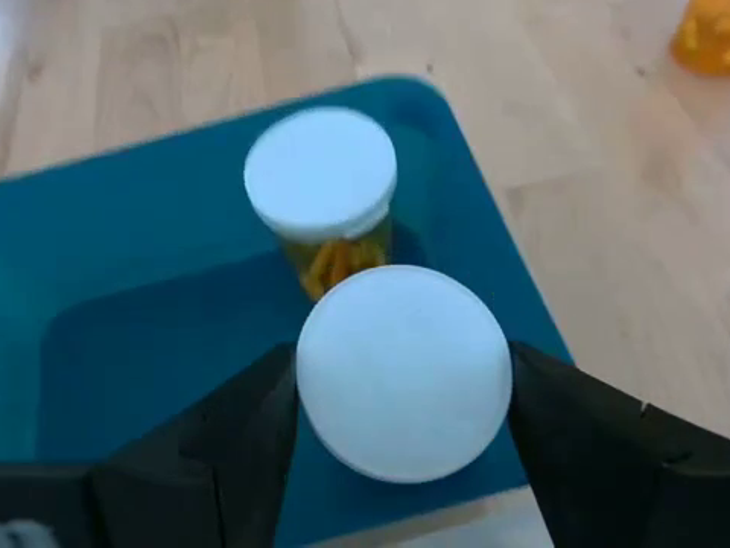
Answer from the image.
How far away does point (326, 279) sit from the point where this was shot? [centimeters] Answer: 16.1 cm
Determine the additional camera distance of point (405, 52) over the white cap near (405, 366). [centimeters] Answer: 16.3 cm
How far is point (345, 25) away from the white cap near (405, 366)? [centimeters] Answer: 23.8 cm
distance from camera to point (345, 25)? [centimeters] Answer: 27.6 cm
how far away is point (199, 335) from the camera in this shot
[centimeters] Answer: 19.5 cm
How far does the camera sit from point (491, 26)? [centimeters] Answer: 26.5 cm
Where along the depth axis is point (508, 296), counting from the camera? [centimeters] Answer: 12.7 cm
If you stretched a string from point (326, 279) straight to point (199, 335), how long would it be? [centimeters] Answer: 6.7 cm
